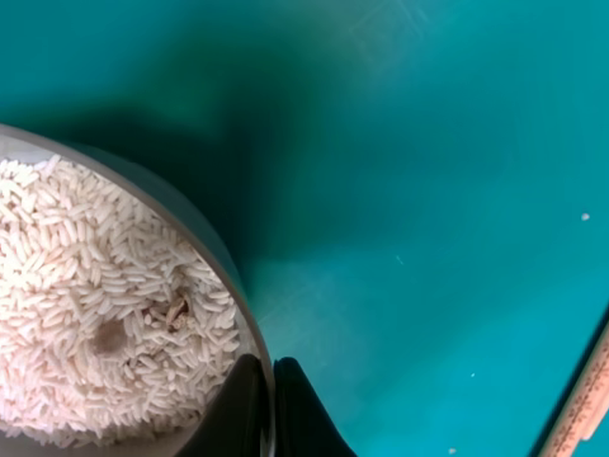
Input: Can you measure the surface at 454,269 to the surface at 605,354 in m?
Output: Around 0.058 metres
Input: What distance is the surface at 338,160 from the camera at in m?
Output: Around 0.114 metres
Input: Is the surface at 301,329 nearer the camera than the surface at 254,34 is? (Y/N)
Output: N
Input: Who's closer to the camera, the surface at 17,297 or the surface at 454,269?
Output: The surface at 17,297
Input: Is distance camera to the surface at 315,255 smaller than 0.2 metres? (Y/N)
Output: Y
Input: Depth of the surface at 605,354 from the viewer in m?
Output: Around 0.138 metres
